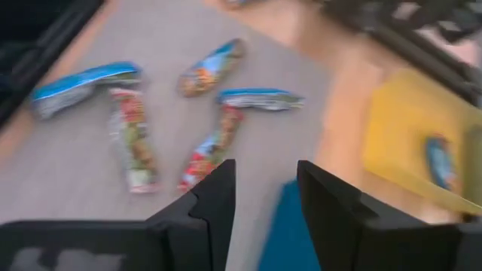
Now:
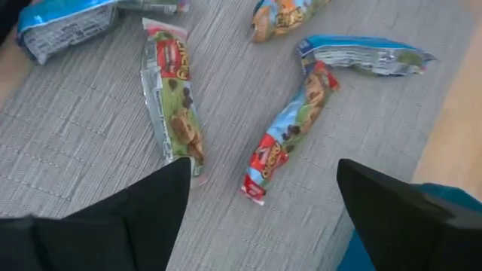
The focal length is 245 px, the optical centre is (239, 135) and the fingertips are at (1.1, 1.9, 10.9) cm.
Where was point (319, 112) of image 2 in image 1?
[234, 135]
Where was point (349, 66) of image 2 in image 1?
[249, 106]
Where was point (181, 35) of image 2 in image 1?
[138, 95]
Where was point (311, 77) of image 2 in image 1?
[223, 114]
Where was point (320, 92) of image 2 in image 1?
[230, 123]
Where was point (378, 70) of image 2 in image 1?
[269, 107]
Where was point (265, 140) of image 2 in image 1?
[194, 155]
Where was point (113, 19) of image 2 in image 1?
[92, 90]
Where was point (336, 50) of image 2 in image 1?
[235, 97]
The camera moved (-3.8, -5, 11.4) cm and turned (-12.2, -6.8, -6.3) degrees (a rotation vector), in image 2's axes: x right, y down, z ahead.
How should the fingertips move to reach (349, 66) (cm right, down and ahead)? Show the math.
In image 1: (249, 106)
Lens distortion: small
Without the rotation = (249, 106) rotated by (12.2, 6.8, 6.3) degrees = (286, 53)
Parallax in x = 286 - 349 = -63 px
Pixels from centre = 286 - 239 = 47 px
Depth = (focal length * move right - pixels from centre * move ahead) / parallax = (245 * (-3.8) - 47 * 11.4) / (-63) = (-931 - 535.8) / (-63) = -1466.8 / (-63) = 23.3 cm
Right of the camera = (x - centre x) * depth / focal length = (349 - 239) * 23.3 / 245 = 10.5 cm
Down from the camera = (y - centre y) * depth / focal length = (66 - 135) * 23.3 / 245 = -6.6 cm
From the fingertips = (right, down, depth) - fingertips = (10.5, -6.6, 23.3) - (1.1, 1.9, 10.9) = (9.4, -8.5, 12.4) cm
Between the fingers? no
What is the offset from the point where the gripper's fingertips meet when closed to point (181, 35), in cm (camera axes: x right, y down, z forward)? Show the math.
In image 1: (138, 95)
Lens distortion: small
Without the rotation = (138, 95) rotated by (12.2, 6.8, 6.3) degrees = (173, 32)
Parallax in x = 173 - 181 = -8 px, too small to triangulate
Estimated depth: about 18.6 cm
Right of the camera = (x - centre x) * depth / focal length = (181 - 239) * 18.6 / 245 = -4.4 cm
Down from the camera = (y - centre y) * depth / focal length = (35 - 135) * 18.6 / 245 = -7.6 cm
From the fingertips = (right, down, depth) - fingertips = (-4.4, -7.6, 18.6) - (1.1, 1.9, 10.9) = (-5.5, -9.5, 7.7) cm
Between the fingers? no
